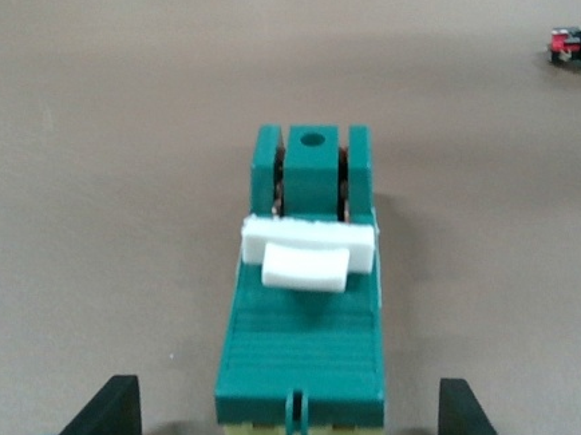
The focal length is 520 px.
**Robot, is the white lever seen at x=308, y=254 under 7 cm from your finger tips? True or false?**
True

